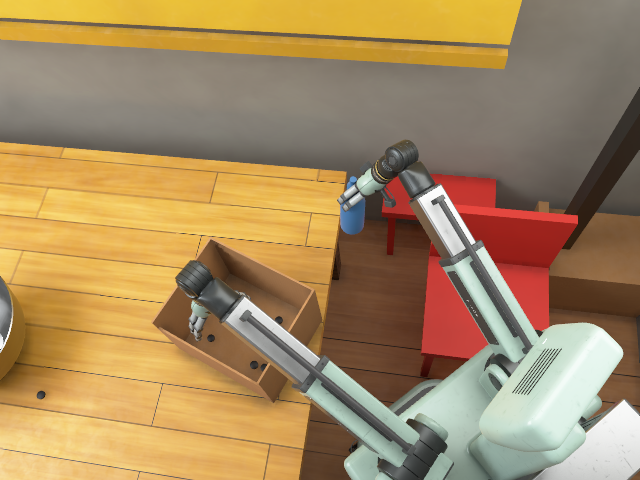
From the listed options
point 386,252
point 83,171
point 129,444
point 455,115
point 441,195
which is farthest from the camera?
point 386,252

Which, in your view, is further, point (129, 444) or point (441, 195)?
point (129, 444)

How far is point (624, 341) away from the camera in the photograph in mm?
2538

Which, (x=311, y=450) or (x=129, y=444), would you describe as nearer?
(x=129, y=444)

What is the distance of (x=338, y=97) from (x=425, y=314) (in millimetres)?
842

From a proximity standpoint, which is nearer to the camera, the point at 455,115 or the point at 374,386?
the point at 455,115

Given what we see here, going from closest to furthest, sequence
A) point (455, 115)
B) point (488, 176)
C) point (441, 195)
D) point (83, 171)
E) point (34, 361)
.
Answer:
point (441, 195) < point (34, 361) < point (455, 115) < point (83, 171) < point (488, 176)

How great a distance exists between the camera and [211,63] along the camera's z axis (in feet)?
6.680

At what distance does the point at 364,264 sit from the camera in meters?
2.791

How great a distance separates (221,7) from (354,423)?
1.118 m

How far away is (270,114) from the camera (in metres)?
2.246

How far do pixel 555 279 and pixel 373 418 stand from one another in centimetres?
141.0

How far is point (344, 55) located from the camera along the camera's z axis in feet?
5.455

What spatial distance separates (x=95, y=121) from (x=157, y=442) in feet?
4.486

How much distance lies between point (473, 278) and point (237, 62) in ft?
3.765

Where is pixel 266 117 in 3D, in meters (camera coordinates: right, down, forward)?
(-0.203, -0.465, 2.267)

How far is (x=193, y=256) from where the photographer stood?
205.3cm

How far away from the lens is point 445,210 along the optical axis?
1309 millimetres

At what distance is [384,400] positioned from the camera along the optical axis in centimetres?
251.3

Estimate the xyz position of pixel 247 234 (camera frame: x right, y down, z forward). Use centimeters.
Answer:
(-25.2, -1.9, 207.3)

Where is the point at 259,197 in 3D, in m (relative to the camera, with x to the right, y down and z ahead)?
(-0.216, -0.152, 2.134)

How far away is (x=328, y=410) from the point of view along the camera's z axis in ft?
4.045

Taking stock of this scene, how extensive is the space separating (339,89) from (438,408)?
112.6 centimetres
